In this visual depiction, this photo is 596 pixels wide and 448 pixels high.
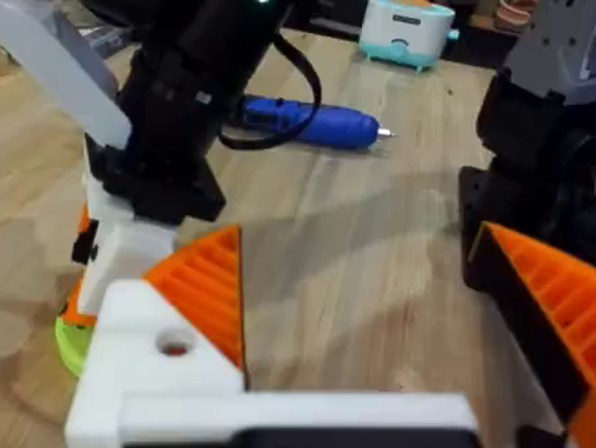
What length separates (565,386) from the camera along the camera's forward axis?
158mm

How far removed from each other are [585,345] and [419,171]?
0.435m

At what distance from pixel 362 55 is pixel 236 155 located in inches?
16.55

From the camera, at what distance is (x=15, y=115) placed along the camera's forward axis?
541 mm

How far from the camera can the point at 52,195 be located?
17.28 inches

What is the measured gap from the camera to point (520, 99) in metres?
0.411

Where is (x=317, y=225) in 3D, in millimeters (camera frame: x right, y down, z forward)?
(17, 1, 470)

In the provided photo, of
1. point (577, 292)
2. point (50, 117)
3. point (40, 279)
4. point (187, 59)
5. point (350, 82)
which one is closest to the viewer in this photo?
point (577, 292)

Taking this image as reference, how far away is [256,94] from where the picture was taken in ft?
2.236

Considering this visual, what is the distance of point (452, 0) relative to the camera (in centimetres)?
154.5

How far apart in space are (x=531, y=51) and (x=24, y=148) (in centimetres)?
46.9

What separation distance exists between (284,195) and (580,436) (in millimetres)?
372

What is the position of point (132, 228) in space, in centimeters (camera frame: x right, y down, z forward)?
(-8.4, 0.2, 24.9)

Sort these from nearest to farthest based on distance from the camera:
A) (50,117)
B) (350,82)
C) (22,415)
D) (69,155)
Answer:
(22,415), (69,155), (50,117), (350,82)

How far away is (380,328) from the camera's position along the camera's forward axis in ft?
1.256

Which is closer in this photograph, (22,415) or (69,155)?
(22,415)

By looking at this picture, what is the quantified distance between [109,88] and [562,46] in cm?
31.4

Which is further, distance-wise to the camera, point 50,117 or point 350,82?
point 350,82

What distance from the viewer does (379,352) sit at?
1.196ft

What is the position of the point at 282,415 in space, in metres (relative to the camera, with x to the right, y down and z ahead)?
(-0.003, 0.039, 0.102)

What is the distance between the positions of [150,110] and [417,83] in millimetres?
639

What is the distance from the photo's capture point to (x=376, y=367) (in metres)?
0.354

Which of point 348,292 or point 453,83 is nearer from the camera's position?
point 348,292
